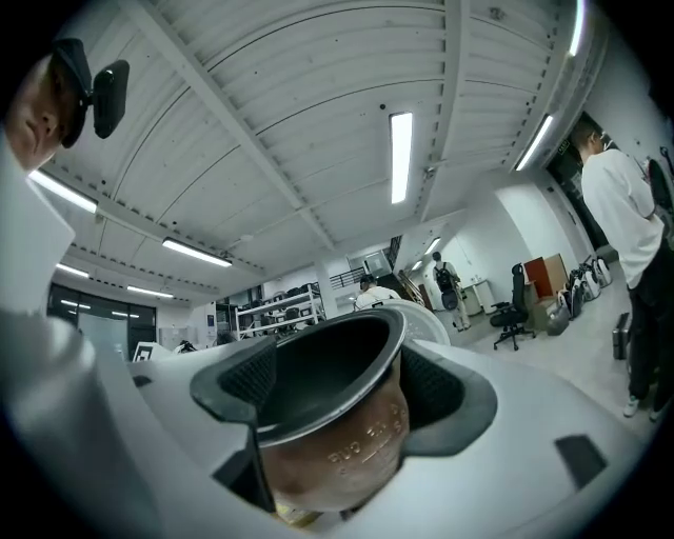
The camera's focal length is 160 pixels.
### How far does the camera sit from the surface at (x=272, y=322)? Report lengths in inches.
Roughly 125.4 in.

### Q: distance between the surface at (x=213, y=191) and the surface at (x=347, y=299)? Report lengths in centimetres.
Roughly 675.0 cm.

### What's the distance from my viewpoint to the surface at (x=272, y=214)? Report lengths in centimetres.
Roughly 223.6 cm.

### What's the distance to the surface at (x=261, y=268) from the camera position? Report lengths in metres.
Roughly 3.804 m.

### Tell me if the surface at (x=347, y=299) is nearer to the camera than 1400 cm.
Yes.

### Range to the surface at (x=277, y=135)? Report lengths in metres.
Roughly 1.237 m.

